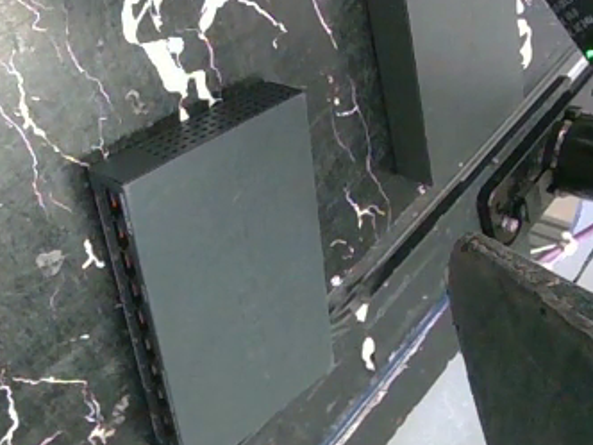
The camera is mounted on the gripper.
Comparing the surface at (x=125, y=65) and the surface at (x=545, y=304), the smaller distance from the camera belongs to the surface at (x=545, y=304).
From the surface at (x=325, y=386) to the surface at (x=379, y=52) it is 7.9 inches.
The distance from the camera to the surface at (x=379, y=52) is 15.8 inches.
